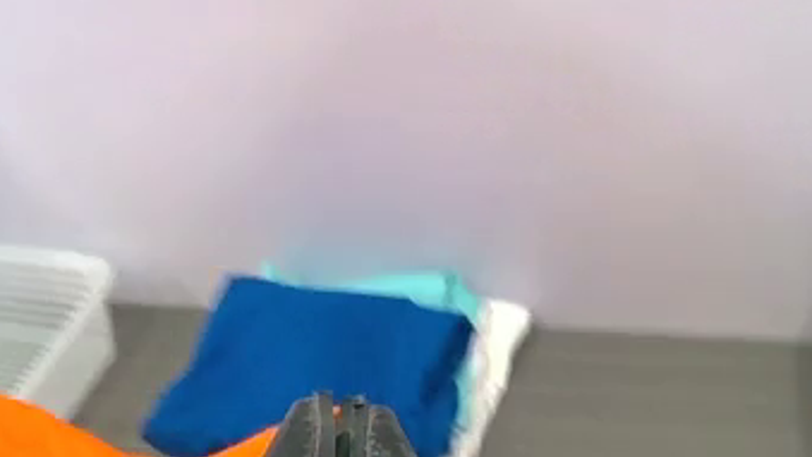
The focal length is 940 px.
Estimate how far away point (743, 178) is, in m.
0.69
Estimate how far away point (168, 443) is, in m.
0.75
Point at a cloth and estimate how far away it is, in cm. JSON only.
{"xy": [279, 345], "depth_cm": 78.5}
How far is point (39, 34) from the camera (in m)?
0.80
